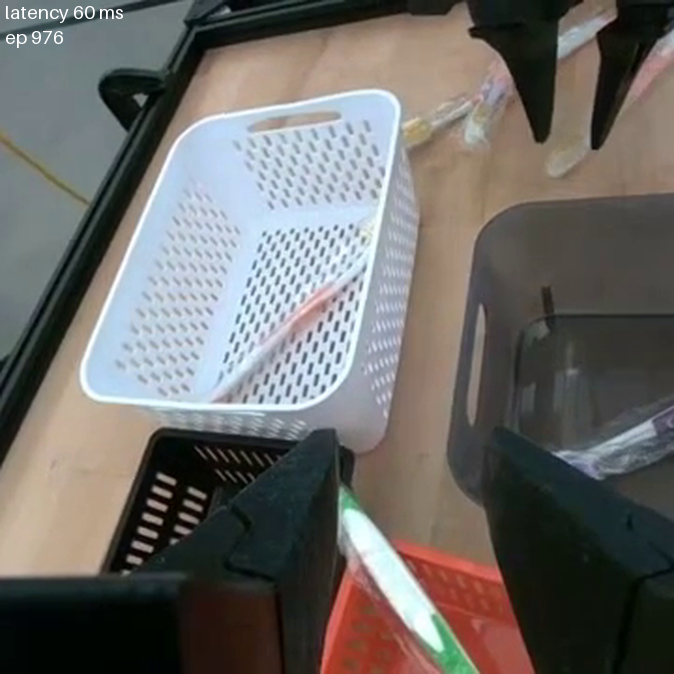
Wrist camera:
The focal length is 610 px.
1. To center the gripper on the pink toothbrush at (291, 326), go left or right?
left
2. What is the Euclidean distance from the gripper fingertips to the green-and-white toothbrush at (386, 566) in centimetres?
~14cm
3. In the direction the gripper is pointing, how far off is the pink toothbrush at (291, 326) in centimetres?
~25cm
